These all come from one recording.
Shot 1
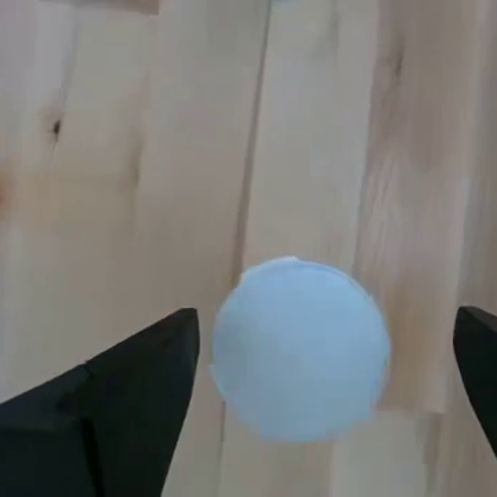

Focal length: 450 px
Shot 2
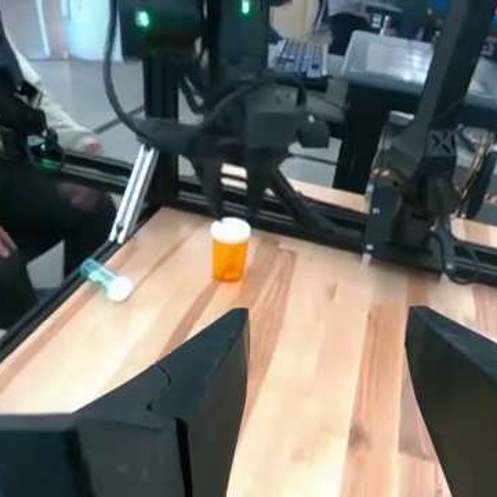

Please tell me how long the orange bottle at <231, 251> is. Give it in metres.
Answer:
0.077 meters.
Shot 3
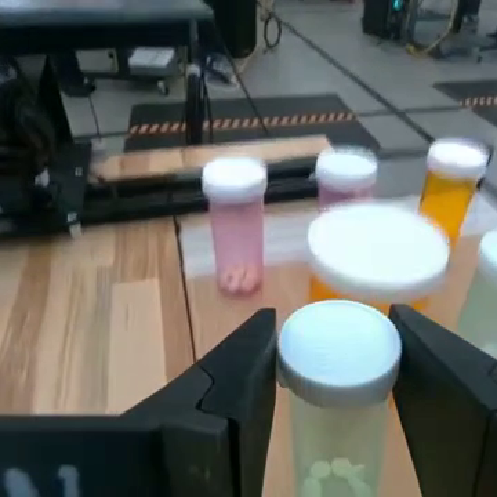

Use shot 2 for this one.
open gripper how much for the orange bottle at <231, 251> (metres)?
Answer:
0.042 meters.
